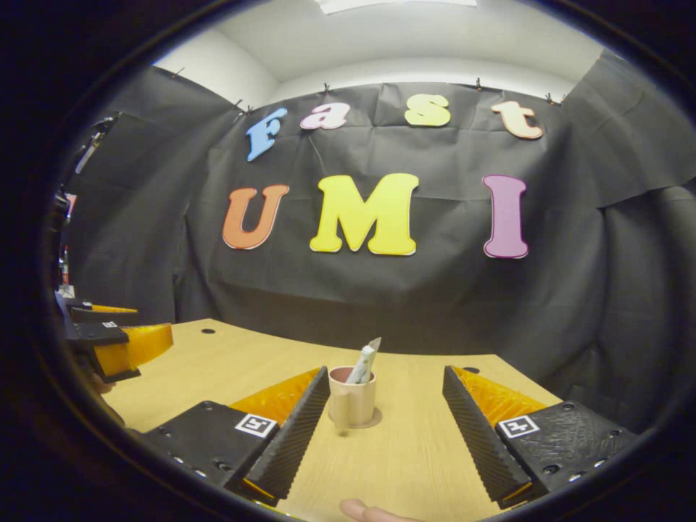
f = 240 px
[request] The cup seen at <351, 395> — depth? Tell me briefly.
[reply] 27.8 centimetres or so.
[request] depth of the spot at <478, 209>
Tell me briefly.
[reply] 60.9 centimetres, roughly.
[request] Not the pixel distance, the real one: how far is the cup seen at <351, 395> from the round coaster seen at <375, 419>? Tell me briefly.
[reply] It's about 9.0 centimetres.
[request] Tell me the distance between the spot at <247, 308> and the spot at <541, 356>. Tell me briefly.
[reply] The distance is about 105.0 centimetres.
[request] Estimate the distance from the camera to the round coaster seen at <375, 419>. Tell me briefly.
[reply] I'd say 29.8 centimetres.
